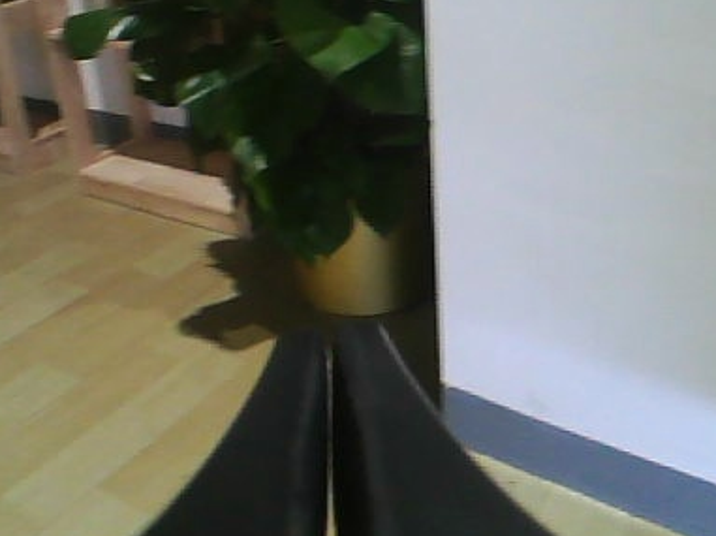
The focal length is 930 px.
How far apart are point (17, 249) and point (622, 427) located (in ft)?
5.187

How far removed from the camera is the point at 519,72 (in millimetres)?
1213

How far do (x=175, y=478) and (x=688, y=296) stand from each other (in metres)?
0.857

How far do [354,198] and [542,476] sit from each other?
561 millimetres

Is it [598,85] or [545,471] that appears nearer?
[598,85]

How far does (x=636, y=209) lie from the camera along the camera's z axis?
3.969 ft

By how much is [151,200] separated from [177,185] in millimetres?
79

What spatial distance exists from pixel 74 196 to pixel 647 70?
187.8 centimetres

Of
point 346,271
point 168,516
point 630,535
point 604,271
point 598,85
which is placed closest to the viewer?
point 168,516

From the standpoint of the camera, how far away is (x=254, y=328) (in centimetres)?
195.4

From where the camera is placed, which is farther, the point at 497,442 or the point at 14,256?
the point at 14,256

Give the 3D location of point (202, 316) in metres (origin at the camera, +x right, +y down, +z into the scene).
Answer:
(-0.331, 0.103, 2.005)

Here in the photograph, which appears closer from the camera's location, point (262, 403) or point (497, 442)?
point (262, 403)

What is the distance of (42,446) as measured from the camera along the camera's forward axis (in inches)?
65.76

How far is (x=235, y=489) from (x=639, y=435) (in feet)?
4.530

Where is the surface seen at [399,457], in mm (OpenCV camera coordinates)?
(4, 17, 88)

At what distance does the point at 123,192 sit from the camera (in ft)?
8.270

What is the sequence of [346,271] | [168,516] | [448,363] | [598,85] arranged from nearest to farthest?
[168,516]
[598,85]
[448,363]
[346,271]

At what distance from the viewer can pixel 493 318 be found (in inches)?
56.61

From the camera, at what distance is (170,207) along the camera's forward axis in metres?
2.436

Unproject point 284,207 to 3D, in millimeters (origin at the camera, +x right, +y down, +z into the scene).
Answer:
(-129, -106, 1658)

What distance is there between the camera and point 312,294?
194.7 centimetres

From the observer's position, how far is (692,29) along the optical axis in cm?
106.2
